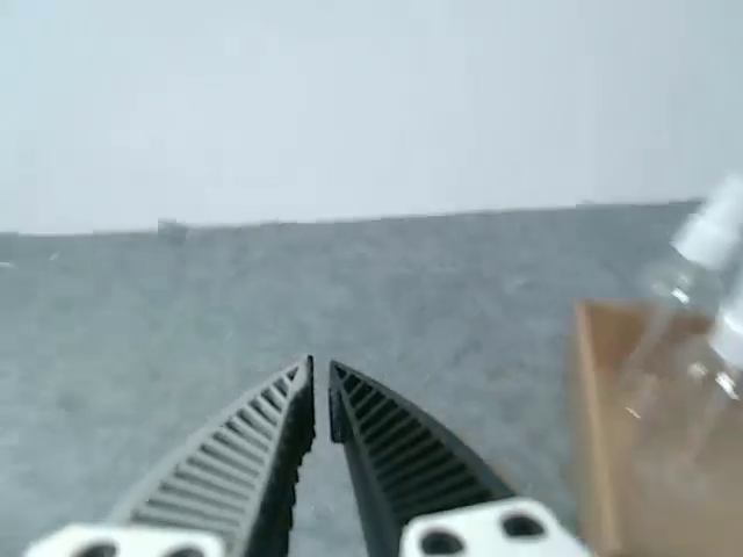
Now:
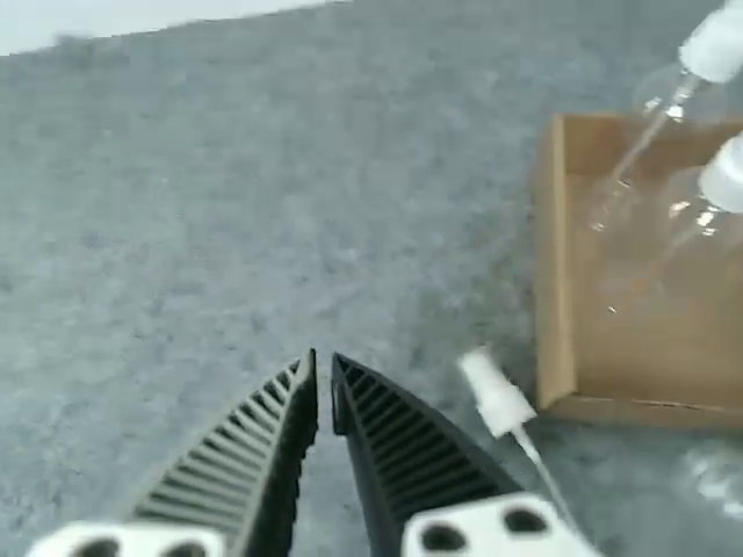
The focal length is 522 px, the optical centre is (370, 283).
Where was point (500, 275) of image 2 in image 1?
[537, 449]
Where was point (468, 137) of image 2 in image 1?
[501, 326]
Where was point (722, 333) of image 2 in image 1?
out of view
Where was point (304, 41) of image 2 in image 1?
[362, 242]
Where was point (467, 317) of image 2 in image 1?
hidden
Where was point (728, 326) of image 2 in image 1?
out of view
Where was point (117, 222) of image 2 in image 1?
[175, 367]
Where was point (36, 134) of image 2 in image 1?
[121, 291]
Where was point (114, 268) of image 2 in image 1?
[163, 407]
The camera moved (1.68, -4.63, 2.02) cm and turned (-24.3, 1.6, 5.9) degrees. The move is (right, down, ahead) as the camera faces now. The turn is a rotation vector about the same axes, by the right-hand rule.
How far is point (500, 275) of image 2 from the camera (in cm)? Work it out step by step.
Same point in image 1: (537, 449)
Lens distortion: small
Corrected for the turn = (537, 449) rotated by (24.3, -1.6, -5.9) degrees = (520, 206)
Disparity in y = 206 - 275 = -69 px
Pixels from centre = 206 - 283 = -77 px
Depth = (focal length · move down - pixels from centre · move ahead) / disparity = (522 · (-4.63) - (-77) · 2.02) / (-69) = (-2416.86 - (-155.54)) / (-69) = -2261.32 / (-69) = 32.8 cm
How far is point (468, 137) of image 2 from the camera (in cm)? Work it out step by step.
Same point in image 1: (501, 326)
Lens distortion: small
Corrected for the turn = (501, 326) rotated by (24.3, -1.6, -5.9) degrees = (485, 84)
Disparity in y = 84 - 137 = -53 px
Pixels from centre = 84 - 283 = -199 px
Depth = (focal length · move down - pixels from centre · move ahead) / disparity = (522 · (-4.63) - (-199) · 2.02) / (-53) = (-2416.86 - (-401.98)) / (-53) = -2014.88 / (-53) = 38.0 cm
